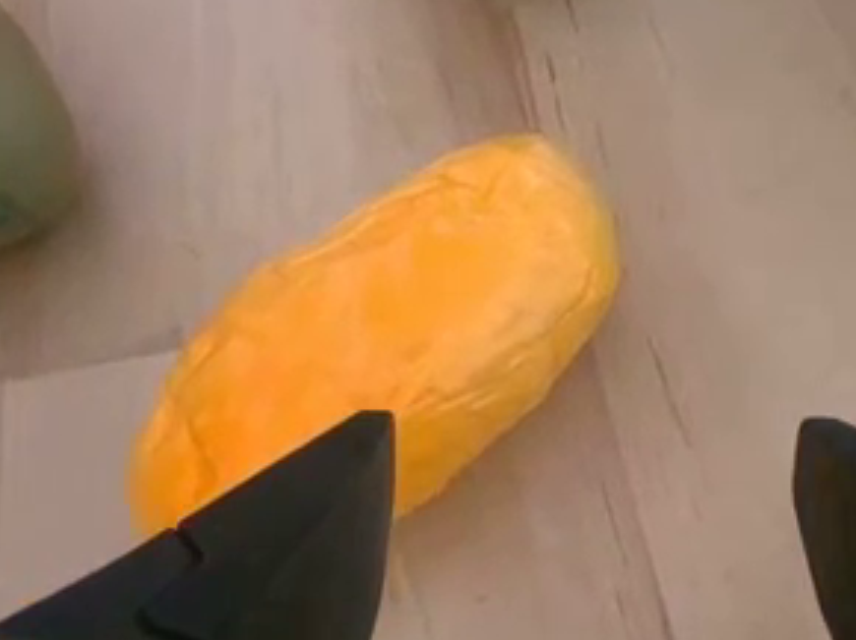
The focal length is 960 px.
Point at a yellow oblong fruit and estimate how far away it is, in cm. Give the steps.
Pixel: (423, 320)
Edges: (133, 509), (611, 222)
Span in pixels = sqrt((611 - 133)^2 + (509 - 222)^2) = 558 px
Physical span: about 10.5 cm
Depth = focal length * physical span / span in pixels = 960 * 10.5 / 558 = 18.1 cm
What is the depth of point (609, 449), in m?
0.209
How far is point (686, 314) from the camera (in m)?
0.226
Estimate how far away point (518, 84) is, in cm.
26.0
